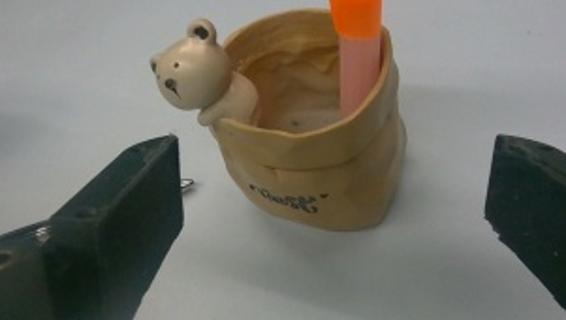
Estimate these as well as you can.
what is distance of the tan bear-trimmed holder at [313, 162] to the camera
about 0.142 metres

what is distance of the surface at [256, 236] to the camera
about 0.204 metres

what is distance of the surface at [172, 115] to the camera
about 0.278 metres

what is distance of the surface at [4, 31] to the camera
about 0.453 metres

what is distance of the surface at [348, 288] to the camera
about 0.174 metres

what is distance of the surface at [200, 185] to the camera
about 0.235 metres

